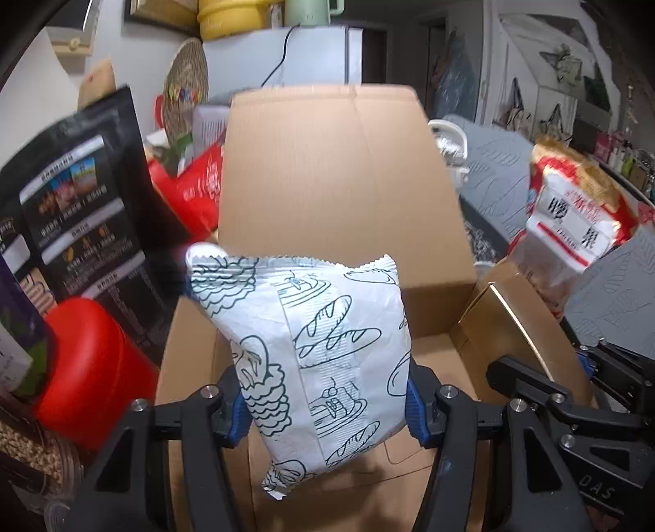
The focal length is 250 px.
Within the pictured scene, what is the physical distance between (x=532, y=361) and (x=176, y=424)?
223 millimetres

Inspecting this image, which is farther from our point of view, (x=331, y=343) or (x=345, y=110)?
(x=345, y=110)

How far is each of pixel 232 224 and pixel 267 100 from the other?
0.159 metres

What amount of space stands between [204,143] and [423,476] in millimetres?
498

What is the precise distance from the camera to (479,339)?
0.211 metres

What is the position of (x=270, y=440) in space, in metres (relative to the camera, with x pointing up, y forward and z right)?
(-0.056, 0.071, -0.019)

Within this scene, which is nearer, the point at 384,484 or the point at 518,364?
the point at 518,364

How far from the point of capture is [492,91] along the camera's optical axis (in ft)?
3.566

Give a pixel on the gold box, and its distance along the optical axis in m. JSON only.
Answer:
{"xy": [516, 319], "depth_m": 0.162}

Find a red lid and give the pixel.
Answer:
(94, 360)

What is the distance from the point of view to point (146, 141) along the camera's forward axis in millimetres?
351

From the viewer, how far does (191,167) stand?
0.313 metres

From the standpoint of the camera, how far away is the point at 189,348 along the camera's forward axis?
142 mm

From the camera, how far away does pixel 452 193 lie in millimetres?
222

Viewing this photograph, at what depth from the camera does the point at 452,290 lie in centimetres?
21.2

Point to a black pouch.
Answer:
(77,213)

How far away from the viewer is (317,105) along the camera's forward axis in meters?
0.231

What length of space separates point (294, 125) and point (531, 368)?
27.6 cm

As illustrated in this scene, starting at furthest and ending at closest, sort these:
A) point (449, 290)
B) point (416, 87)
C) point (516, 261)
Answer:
point (416, 87) → point (516, 261) → point (449, 290)

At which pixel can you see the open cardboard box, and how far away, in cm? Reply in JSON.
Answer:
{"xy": [339, 172], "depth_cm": 21.5}

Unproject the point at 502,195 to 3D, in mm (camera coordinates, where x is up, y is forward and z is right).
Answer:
(196, 478, 426)
